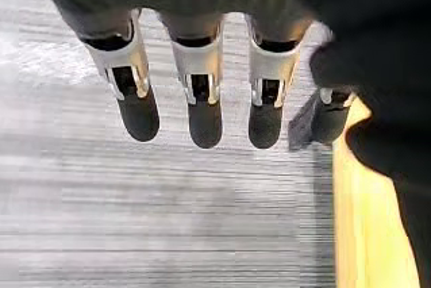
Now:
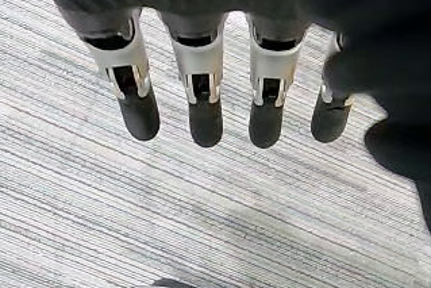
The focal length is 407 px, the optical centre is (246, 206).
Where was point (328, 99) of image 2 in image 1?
on the gripper
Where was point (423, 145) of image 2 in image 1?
on the gripper
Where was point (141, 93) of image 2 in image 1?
on the gripper
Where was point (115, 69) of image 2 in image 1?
on the gripper
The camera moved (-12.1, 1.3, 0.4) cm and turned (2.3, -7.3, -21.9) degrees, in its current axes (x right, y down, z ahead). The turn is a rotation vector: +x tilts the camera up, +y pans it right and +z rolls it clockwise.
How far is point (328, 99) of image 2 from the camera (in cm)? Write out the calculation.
Same point in image 1: it moves with the camera, so can't triangulate
Depth by eye ≈ 14.9 cm
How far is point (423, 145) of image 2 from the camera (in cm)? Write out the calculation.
Same point in image 1: it moves with the camera, so can't triangulate
Depth by eye ≈ 5.4 cm
